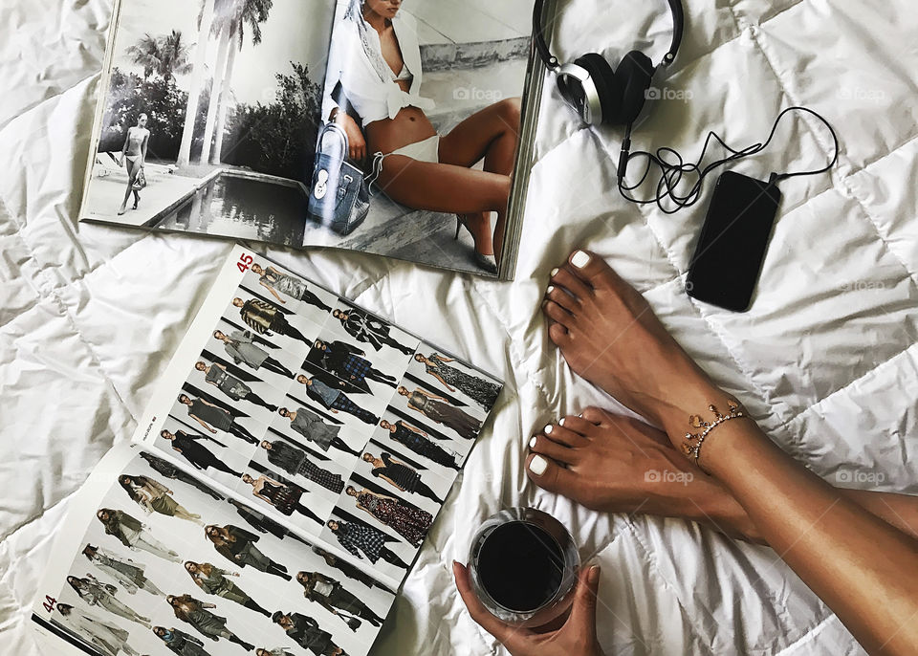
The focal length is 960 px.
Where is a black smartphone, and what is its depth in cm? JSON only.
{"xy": [732, 241], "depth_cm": 87.0}
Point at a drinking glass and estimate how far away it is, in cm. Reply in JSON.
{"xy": [524, 546], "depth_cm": 80.5}
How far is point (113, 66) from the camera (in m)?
0.853
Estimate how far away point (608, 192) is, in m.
0.879
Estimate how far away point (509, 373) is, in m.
0.880
